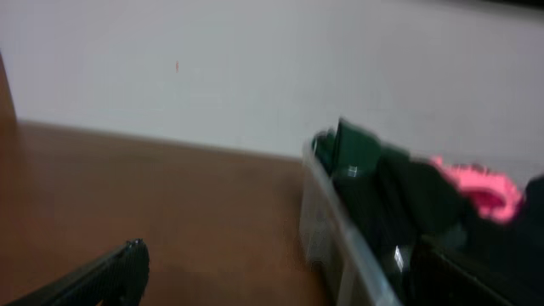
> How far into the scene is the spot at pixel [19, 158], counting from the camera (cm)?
Around 47.3 cm.
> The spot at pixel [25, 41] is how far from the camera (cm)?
The depth is 54.6 cm.
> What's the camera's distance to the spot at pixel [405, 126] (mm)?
The depth is 612 mm.
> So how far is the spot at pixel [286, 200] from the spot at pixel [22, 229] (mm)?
Just about 363 mm.
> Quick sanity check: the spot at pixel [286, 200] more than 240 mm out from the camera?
Yep
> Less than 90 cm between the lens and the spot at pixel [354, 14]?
Yep
